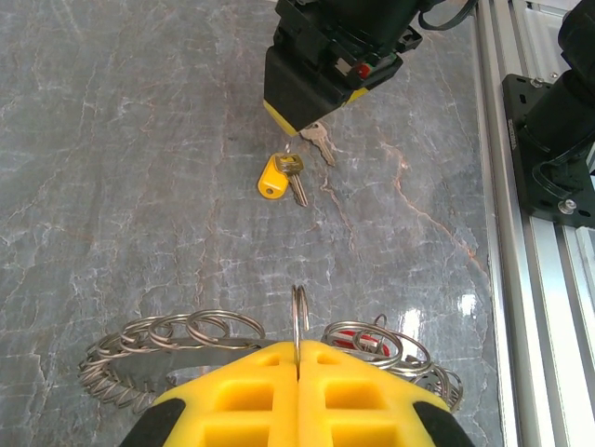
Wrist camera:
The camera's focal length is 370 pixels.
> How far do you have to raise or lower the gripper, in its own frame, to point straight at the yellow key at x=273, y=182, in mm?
26 down
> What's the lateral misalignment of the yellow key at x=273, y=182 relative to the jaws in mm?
20 left
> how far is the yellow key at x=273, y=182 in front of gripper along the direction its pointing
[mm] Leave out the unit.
210
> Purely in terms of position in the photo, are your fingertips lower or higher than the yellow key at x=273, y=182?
lower
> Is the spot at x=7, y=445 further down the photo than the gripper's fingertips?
yes
